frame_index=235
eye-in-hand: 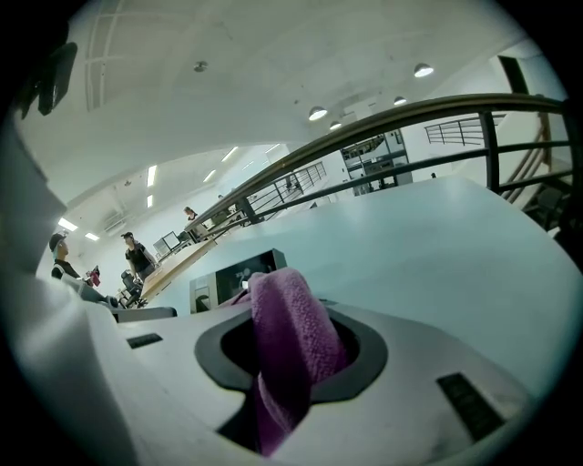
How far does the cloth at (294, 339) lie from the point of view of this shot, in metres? 0.060 m.
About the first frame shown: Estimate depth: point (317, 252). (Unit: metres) 0.293 m.
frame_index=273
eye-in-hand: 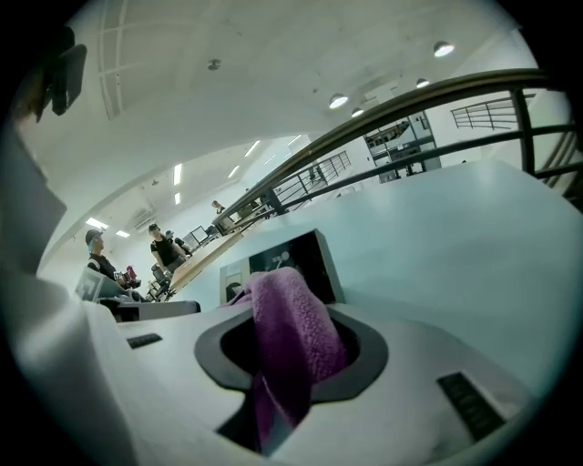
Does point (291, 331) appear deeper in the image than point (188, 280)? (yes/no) No.
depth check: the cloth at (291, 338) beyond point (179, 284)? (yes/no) No.
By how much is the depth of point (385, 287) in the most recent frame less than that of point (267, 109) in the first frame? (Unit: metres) 2.813 m.
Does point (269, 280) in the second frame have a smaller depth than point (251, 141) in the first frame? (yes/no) Yes.
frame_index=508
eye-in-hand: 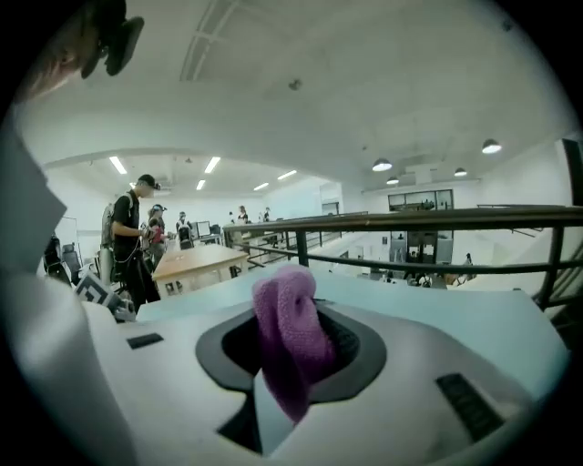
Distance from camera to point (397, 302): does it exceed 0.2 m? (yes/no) Yes.
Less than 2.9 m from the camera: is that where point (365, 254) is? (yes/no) No.
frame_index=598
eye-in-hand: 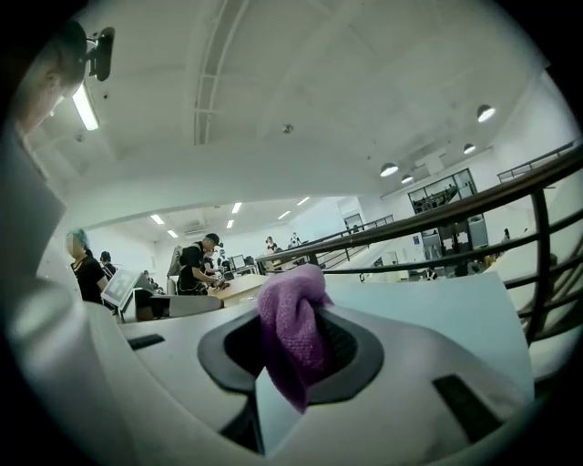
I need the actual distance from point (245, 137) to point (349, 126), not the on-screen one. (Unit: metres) 2.435 m.
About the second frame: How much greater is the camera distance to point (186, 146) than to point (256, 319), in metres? 1.638 m.
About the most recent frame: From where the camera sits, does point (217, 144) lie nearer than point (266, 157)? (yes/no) Yes.
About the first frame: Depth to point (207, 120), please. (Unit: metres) 1.952 m.
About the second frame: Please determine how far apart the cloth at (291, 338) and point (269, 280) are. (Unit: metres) 0.037 m.
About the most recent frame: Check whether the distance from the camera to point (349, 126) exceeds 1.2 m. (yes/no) Yes.
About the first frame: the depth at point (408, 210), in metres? 0.264 m.
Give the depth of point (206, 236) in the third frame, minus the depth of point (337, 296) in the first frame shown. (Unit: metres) 3.804 m.
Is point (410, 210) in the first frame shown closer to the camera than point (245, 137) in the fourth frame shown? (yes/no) Yes.
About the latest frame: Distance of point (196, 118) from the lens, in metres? 1.610 m.
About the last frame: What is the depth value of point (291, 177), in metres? 3.107 m.
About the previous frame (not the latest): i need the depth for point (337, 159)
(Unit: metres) 3.862 m.
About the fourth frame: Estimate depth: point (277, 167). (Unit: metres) 2.932 m.
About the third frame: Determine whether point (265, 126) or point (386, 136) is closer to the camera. Point (265, 126).
